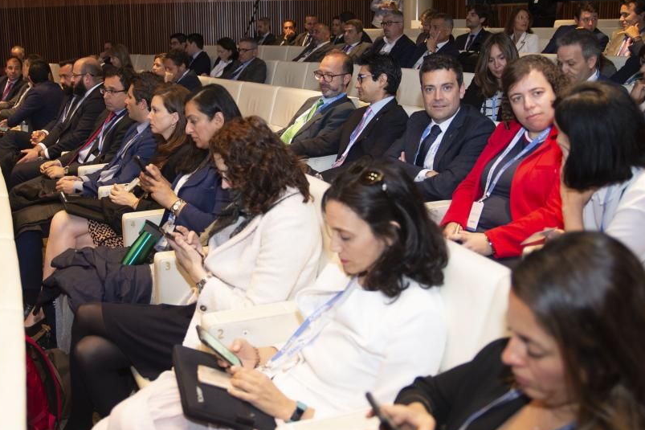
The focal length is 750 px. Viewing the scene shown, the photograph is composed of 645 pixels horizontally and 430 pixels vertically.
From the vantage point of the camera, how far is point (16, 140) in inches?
280

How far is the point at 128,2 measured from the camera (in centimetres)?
1325

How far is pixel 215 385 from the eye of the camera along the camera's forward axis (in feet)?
6.52

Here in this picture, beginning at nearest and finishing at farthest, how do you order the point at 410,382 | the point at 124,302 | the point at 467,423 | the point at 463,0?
the point at 467,423 → the point at 410,382 → the point at 124,302 → the point at 463,0

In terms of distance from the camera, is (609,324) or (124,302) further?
(124,302)

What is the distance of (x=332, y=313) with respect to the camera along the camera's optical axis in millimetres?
2035

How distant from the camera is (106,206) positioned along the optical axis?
13.5 ft

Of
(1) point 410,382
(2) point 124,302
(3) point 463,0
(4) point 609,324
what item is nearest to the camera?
(4) point 609,324

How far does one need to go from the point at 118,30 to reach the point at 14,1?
66.8 inches

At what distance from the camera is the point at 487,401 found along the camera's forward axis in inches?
58.4

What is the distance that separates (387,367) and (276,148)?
3.52ft

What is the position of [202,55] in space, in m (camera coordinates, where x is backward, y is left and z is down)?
(-9.98, 1.57, -2.09)

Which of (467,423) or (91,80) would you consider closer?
(467,423)

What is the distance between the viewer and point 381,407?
4.90 feet

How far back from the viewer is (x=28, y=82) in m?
9.21

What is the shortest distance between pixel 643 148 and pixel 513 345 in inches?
43.7

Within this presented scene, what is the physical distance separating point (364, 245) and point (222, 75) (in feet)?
25.3

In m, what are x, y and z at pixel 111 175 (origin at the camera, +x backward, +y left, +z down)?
(-4.69, 1.30, -0.24)

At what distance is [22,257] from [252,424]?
2868 millimetres

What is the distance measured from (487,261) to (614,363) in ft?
2.34

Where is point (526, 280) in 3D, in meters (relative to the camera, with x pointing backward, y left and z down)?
(-1.23, -0.34, 0.11)

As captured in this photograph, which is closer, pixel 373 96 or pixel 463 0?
pixel 373 96

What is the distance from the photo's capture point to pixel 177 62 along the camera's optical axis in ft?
26.8
